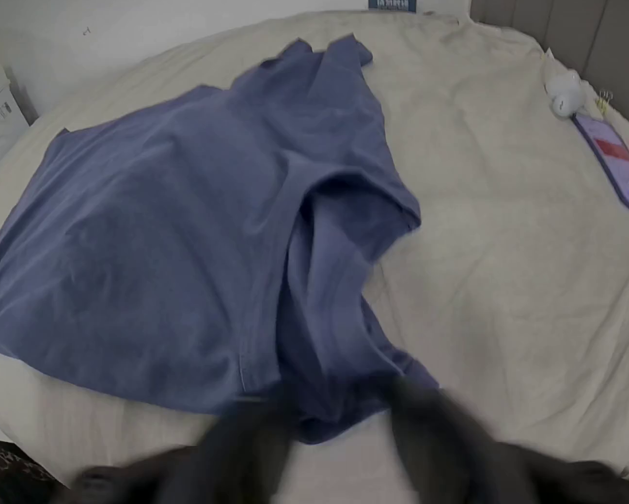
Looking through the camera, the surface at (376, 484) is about 104 millimetres away.
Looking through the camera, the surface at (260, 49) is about 447 millimetres away.
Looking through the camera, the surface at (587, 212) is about 162 millimetres away.
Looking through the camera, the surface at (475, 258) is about 158 millimetres away.
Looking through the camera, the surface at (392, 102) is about 262 millimetres away.
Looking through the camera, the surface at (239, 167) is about 214 millimetres away.
